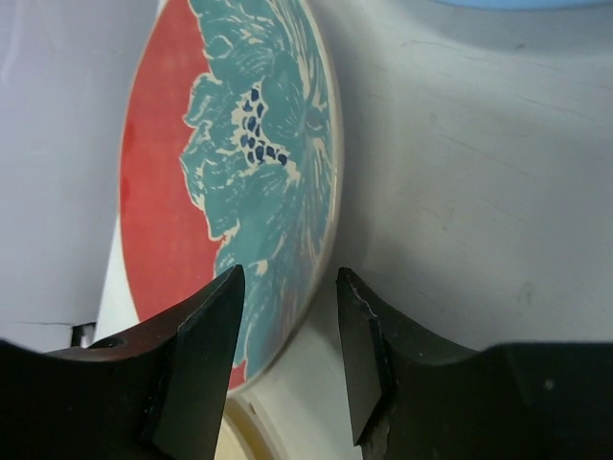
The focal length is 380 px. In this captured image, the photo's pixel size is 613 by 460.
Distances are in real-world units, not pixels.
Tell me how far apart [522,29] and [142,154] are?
0.761ft

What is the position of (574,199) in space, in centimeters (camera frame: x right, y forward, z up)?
(6.7, 9.4, 0.9)

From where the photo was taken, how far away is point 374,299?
0.362 feet

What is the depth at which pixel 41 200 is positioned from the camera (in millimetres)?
356

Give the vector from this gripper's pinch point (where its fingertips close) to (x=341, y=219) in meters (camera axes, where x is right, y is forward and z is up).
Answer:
(0.020, 0.001, 0.023)

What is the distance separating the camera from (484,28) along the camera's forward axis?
0.359ft

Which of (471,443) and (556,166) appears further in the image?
(556,166)

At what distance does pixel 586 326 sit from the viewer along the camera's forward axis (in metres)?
0.09

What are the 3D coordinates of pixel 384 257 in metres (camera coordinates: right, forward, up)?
(0.028, 0.135, -0.008)

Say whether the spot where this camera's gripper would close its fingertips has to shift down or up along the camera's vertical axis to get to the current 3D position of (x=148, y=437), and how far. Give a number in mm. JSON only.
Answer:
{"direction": "down", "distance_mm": 19}

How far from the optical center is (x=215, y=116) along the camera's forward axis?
7.97 inches

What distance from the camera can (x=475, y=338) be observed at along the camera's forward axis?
0.366 feet

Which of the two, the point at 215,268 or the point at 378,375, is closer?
the point at 378,375

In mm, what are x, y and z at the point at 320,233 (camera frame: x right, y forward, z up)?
(5, 131, 1)

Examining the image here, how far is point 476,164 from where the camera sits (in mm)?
111

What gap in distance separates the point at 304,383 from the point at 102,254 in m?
0.35

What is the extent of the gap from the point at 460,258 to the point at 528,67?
5.6 cm

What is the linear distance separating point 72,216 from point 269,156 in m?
0.31

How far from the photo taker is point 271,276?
16.5 cm

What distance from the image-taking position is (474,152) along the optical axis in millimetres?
112

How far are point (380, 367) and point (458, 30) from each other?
0.10 metres

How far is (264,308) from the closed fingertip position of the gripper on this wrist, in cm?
2.7

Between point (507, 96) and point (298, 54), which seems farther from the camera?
point (298, 54)

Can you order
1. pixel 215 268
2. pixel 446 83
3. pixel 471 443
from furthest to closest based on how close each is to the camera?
pixel 215 268
pixel 446 83
pixel 471 443

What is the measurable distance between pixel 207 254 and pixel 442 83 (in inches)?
5.82

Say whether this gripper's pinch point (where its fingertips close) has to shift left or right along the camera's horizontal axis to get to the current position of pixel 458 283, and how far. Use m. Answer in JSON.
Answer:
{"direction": "right", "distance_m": 0.053}

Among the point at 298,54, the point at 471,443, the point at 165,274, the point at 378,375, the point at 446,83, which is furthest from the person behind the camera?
the point at 165,274
